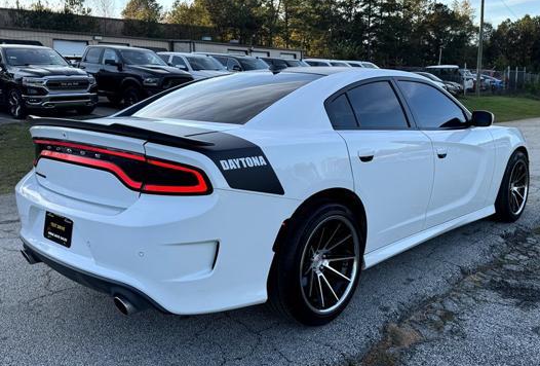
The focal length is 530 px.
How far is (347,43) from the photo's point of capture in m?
62.0

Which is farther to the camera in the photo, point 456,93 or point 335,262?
point 456,93

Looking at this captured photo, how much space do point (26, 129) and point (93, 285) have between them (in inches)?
386

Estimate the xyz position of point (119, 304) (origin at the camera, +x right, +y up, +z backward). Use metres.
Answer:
(-0.76, -0.61, -2.66)

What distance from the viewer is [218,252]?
104 inches

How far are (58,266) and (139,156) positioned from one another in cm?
85

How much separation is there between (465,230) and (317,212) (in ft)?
9.24

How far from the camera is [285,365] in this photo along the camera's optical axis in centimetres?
284

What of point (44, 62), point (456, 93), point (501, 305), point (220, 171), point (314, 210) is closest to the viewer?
point (220, 171)

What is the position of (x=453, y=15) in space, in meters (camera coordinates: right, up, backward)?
(25.20, 22.96, -73.05)

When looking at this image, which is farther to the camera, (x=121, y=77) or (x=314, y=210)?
(x=121, y=77)

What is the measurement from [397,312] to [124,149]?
6.72ft

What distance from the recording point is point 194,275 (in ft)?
8.62

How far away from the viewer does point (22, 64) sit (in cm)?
1262

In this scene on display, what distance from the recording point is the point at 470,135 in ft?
15.5

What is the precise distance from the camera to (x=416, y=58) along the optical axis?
70.8 m

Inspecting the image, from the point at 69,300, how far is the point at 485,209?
3771mm

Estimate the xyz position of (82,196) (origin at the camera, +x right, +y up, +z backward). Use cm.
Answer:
(-104, -8, -292)

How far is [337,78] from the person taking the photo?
12.2 ft

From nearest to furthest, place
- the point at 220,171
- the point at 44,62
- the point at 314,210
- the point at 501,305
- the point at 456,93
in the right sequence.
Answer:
the point at 220,171, the point at 314,210, the point at 501,305, the point at 44,62, the point at 456,93

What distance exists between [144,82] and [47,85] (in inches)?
97.5

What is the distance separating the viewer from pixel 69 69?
12594 mm

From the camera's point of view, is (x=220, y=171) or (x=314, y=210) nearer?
(x=220, y=171)
